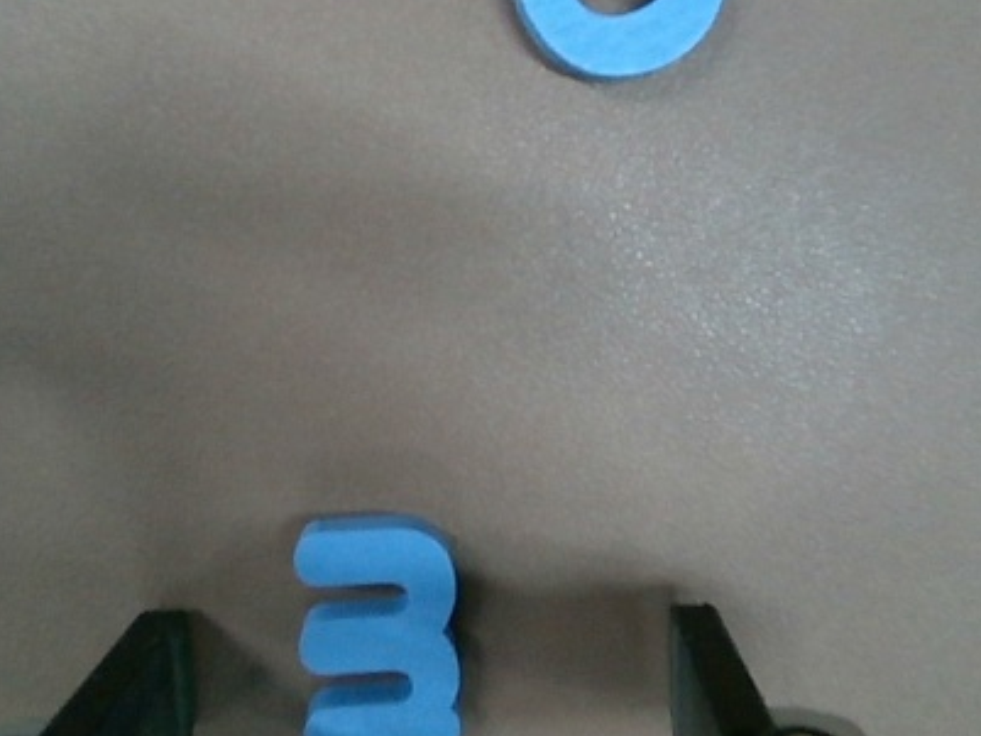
**How far left or right should I steer the arm to line up with the blue letter seen at <377, 676>?**
Left by 0.007 metres.

**Give me the range from the camera to the blue letter seen at <377, 676>.**
0.148 metres.

